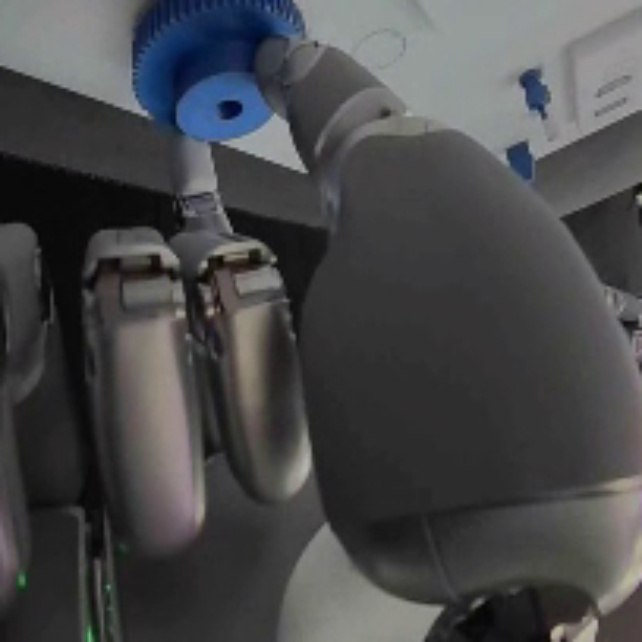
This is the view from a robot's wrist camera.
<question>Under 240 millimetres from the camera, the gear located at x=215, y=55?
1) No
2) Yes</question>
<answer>2</answer>
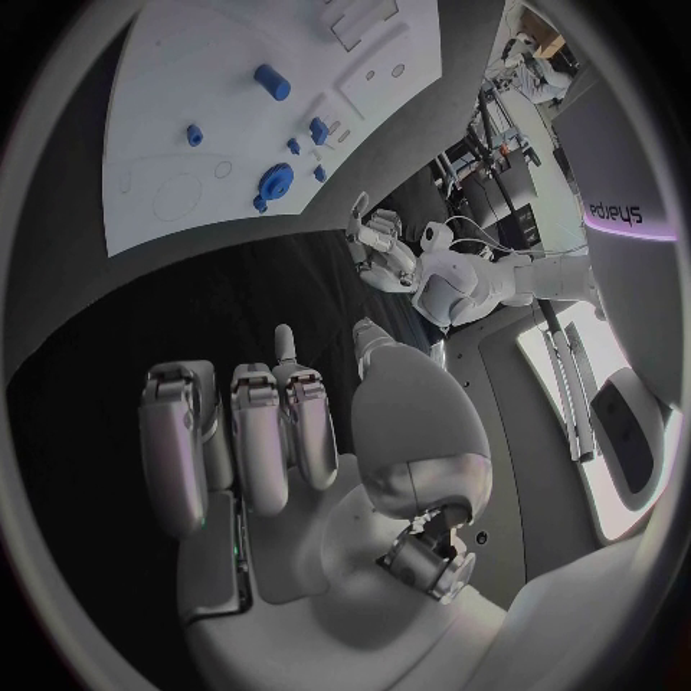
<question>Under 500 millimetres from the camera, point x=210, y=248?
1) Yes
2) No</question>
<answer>1</answer>
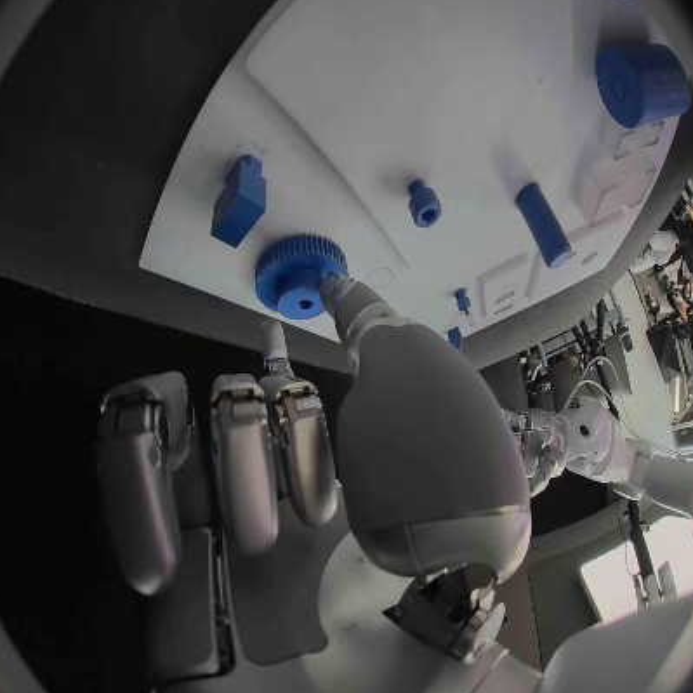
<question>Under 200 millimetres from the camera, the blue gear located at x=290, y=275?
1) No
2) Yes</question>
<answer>2</answer>
